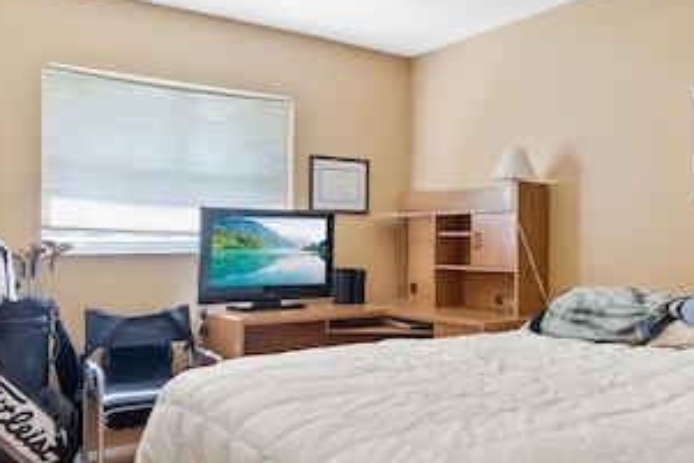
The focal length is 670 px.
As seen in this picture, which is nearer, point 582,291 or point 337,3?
point 582,291

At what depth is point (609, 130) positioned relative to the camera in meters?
3.44

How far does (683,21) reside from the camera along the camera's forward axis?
303cm

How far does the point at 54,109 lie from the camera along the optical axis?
3990 millimetres

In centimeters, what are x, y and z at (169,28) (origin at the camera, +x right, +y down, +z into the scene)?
(-99, -119, 427)

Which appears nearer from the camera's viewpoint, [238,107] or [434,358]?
[434,358]

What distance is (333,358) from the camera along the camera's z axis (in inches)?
89.1

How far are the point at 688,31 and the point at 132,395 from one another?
3.22 metres

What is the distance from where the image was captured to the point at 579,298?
2.77m

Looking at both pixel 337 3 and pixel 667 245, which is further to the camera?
pixel 337 3

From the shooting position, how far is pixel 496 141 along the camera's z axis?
4249 millimetres

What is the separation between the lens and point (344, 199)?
15.7ft

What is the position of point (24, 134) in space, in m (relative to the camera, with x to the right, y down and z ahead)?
(-1.61, -0.50, 3.92)

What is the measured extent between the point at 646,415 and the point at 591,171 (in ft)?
7.49

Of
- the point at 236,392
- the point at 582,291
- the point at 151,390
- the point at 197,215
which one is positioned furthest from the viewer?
the point at 197,215

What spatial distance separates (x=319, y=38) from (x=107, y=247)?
75.3 inches

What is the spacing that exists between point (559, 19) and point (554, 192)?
39.7 inches

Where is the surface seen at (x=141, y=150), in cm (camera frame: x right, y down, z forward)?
(-113, -46, 421)

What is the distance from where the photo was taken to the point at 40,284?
3.92 m

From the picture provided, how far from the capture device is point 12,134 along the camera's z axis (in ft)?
12.8

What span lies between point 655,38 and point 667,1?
18 cm

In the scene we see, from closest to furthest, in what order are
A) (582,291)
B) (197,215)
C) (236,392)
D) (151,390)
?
(236,392) < (582,291) < (151,390) < (197,215)

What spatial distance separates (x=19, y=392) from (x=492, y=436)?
109 inches
